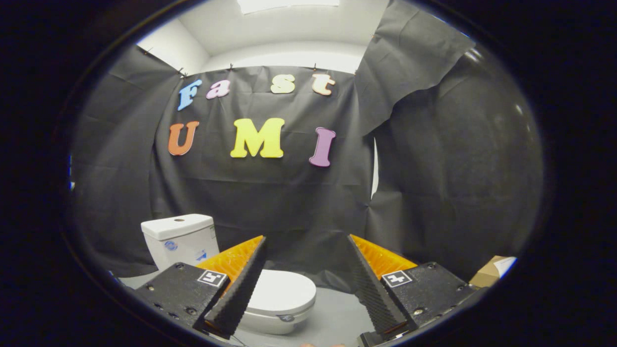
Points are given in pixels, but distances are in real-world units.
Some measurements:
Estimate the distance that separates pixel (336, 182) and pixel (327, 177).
That's roughly 7.3 centimetres.
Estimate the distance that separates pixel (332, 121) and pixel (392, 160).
That's roughly 58.0 centimetres.
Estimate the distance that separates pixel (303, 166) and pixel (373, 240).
That's roughly 72.0 centimetres.
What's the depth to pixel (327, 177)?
I'd say 112.9 centimetres.
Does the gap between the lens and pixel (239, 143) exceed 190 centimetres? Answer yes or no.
No
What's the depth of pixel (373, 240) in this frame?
78.9 centimetres.
